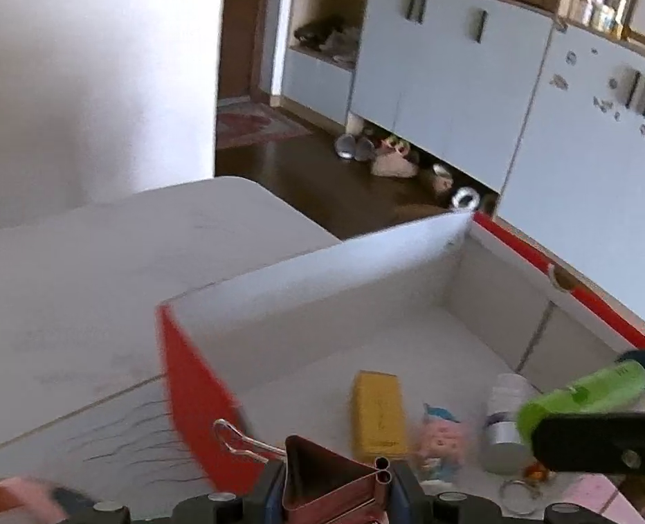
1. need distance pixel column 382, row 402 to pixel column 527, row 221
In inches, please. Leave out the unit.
72.7
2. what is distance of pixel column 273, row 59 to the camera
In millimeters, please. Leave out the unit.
2941
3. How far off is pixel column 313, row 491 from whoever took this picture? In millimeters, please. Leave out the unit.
142
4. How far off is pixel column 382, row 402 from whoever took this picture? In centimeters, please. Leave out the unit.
33.6
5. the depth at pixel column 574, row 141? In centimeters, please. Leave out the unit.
171.8
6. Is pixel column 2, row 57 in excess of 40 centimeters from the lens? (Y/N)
Y.
